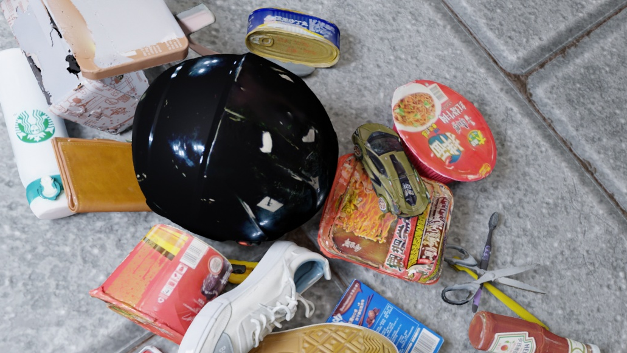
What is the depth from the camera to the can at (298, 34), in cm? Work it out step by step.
Edge pixels: (247, 28), (339, 46)
Real size parallel to the image plane ≈ 14.8 cm
Size in pixels = √((339 - 247)² + (46 - 28)²) = 94 px
Focal length ≈ 560 px
Distance = focal length · real size / size in pixels = 560 · 14.8 / 94 = 88.2 cm
